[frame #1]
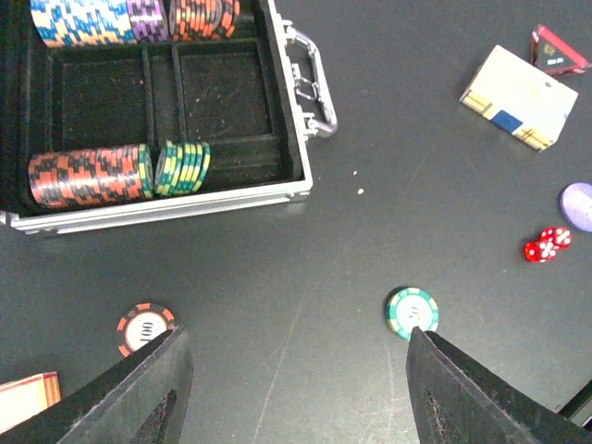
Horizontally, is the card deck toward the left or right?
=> Right.
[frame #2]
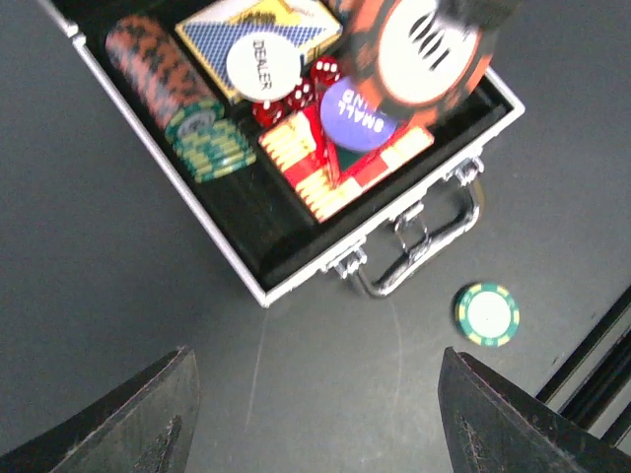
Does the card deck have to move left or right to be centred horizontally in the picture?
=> Right.
